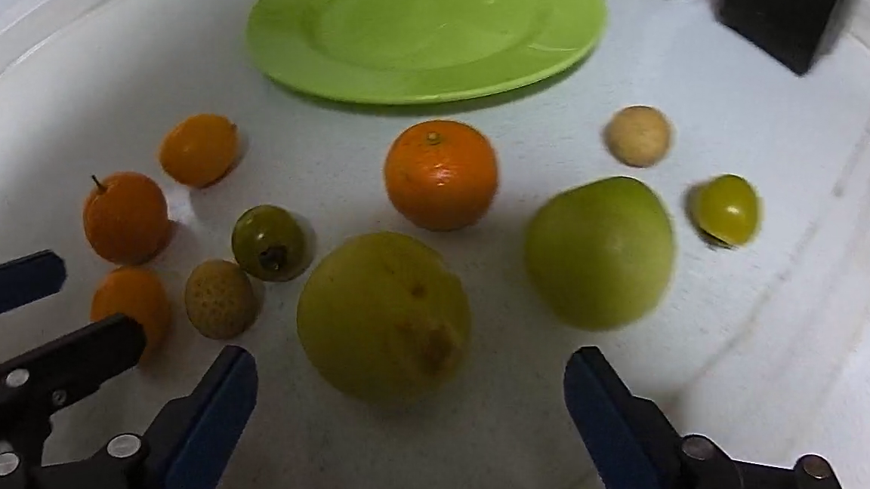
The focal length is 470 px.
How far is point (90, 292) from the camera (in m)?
0.177
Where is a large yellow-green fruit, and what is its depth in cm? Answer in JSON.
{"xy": [384, 315], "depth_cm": 11.2}
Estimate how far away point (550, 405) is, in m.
0.135
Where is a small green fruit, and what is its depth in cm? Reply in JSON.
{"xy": [725, 210], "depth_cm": 14.8}
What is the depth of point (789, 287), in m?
0.145
